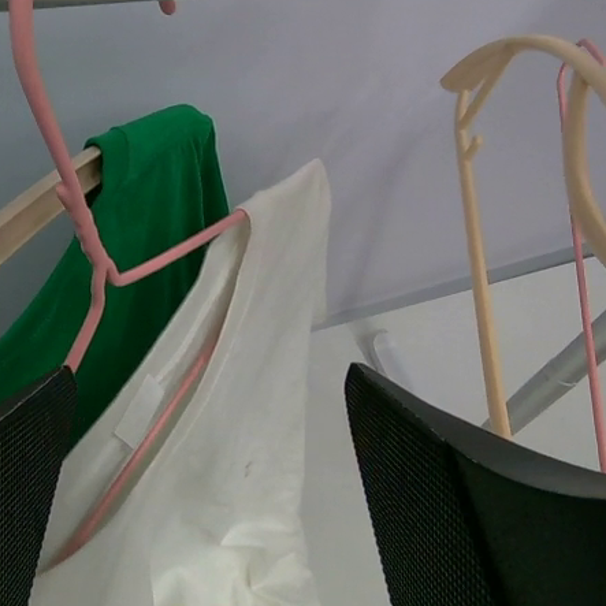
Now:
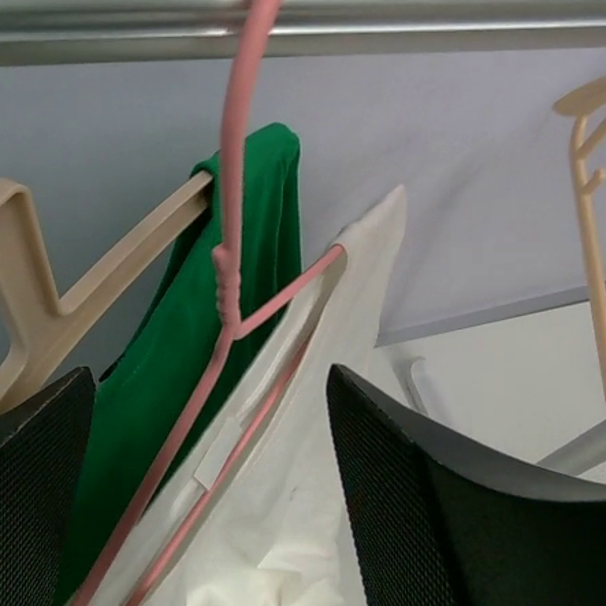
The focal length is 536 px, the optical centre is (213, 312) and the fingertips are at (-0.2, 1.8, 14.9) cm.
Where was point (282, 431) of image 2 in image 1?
[217, 396]
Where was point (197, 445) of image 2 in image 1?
[114, 402]
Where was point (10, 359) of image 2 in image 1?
out of view
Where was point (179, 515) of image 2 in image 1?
[105, 472]
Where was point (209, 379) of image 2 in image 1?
[92, 321]
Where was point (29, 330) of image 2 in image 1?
out of view
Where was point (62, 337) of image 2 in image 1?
out of view
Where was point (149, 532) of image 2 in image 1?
[72, 483]
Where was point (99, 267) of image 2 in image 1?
out of view
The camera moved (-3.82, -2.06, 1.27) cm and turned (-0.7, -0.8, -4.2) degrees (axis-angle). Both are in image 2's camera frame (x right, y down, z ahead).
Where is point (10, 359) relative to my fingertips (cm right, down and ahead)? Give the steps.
Match in image 1: out of view, so can't triangulate
Depth ≈ 14.6 cm
Right of the camera = (x - centre x) × depth / focal length = (10 - 213) × 14.6 / 536 = -5.5 cm
Down from the camera = (y - centre y) × depth / focal length = (359 - 312) × 14.6 / 536 = 1.3 cm
Offset = (right, down, depth) - fingertips = (-5.5, 1.3, 14.6) - (-0.2, 1.8, 14.9) = (-5.3, -0.5, -0.3) cm
Between the fingers? no
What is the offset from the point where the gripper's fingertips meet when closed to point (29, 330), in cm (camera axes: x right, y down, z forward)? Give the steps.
Match in image 1: out of view, so can't triangulate
Depth ≈ 14.3 cm
Right of the camera = (x - centre x) × depth / focal length = (29 - 213) × 14.3 / 536 = -4.9 cm
Down from the camera = (y - centre y) × depth / focal length = (330 - 312) × 14.3 / 536 = 0.5 cm
Offset = (right, down, depth) - fingertips = (-4.9, 0.5, 14.3) - (-0.2, 1.8, 14.9) = (-4.7, -1.3, -0.6) cm
Between the fingers? maybe
